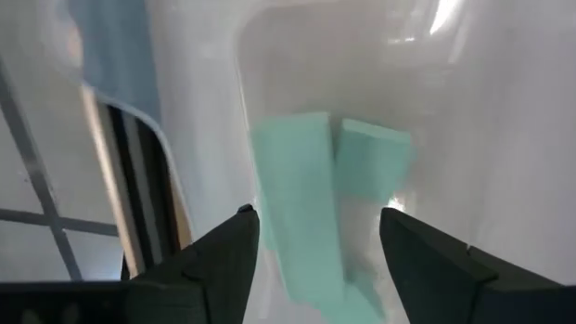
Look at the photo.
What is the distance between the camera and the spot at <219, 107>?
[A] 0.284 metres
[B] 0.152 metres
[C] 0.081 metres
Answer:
B
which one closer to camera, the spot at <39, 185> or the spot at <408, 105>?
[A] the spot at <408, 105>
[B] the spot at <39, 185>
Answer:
A
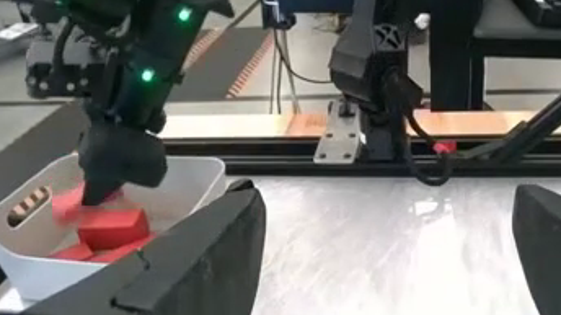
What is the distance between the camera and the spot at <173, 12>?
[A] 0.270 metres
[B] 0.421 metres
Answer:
B
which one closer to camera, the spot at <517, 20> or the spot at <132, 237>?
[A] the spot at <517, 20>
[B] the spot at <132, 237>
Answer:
B
